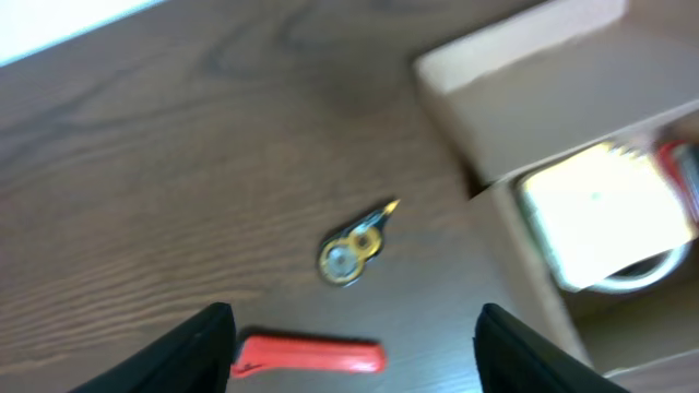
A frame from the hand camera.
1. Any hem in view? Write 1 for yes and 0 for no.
0
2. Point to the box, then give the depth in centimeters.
<535, 262>, 22 cm
